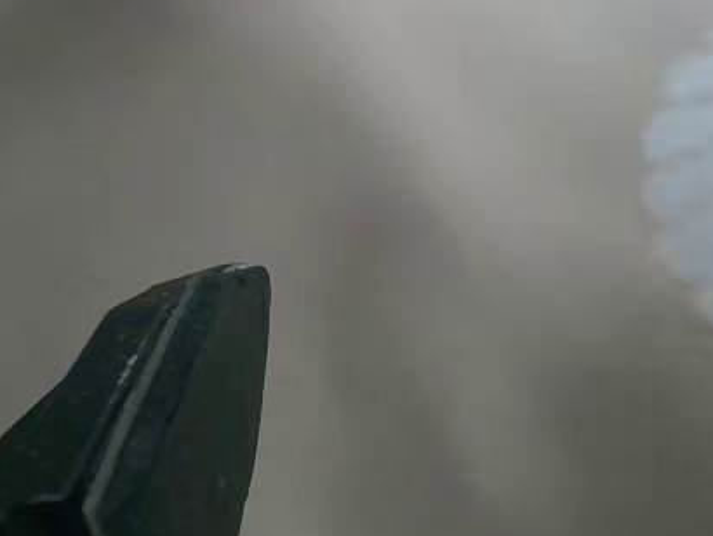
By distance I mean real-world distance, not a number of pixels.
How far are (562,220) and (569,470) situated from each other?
0.164 feet

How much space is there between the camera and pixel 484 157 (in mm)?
145

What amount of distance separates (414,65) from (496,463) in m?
0.106

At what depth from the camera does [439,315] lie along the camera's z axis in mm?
125

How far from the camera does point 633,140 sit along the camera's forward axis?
0.135 metres

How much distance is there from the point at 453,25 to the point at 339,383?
10.6 cm

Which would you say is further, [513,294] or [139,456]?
[513,294]

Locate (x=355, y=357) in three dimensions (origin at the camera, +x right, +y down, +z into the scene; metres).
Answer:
(0.000, 0.016, 0.123)

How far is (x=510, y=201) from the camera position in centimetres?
13.6

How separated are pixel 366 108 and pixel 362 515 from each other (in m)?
0.100

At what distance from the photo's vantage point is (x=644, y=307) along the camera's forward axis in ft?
0.368

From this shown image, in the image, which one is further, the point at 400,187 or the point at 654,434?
the point at 400,187

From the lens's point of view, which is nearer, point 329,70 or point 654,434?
point 654,434

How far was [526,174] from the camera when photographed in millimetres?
139

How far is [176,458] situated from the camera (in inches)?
2.58

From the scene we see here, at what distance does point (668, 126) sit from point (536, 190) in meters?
0.031

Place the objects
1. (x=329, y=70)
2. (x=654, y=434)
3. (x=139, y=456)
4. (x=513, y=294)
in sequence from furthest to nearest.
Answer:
(x=329, y=70) → (x=513, y=294) → (x=654, y=434) → (x=139, y=456)

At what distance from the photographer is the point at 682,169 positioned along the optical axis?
12.7 centimetres

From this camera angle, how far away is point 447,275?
130 millimetres

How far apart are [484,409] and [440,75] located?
3.54 inches

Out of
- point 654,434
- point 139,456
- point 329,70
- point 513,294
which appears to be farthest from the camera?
point 329,70

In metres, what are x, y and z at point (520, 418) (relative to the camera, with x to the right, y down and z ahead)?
(0.026, 0.024, 0.108)

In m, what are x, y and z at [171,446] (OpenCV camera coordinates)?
(-0.016, 0.016, 0.065)
